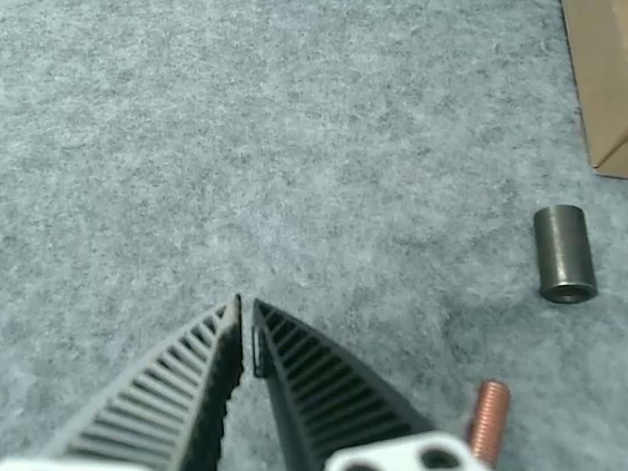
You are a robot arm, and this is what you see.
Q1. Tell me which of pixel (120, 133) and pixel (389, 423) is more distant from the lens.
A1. pixel (120, 133)

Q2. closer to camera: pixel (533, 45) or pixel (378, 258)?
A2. pixel (378, 258)

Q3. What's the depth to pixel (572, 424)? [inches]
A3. 6.3 inches

